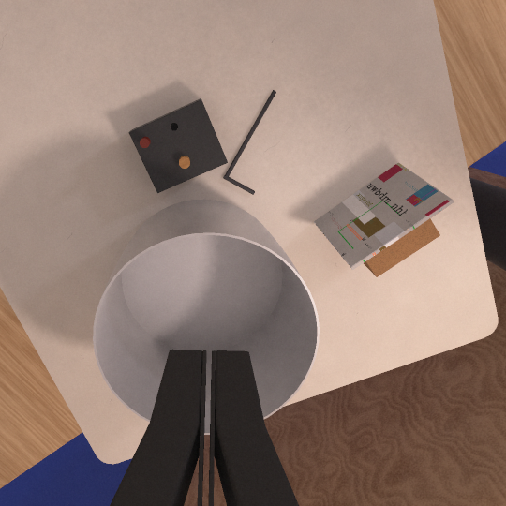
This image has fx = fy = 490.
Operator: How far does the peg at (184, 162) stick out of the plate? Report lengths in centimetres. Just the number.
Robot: 0.8
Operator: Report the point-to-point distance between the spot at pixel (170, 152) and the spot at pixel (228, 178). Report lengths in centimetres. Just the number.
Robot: 6.1
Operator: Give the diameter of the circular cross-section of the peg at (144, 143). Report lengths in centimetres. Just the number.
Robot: 0.8
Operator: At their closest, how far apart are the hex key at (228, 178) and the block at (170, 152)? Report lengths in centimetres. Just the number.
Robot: 0.7
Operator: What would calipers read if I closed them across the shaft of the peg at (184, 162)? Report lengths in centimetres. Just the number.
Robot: 0.9
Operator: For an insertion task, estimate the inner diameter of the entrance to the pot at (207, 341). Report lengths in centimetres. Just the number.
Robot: 15.8
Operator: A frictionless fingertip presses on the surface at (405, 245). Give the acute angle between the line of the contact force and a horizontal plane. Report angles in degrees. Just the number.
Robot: 90
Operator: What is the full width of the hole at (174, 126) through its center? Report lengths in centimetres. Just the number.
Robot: 0.6
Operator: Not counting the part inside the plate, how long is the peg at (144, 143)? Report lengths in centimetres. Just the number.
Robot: 1.3
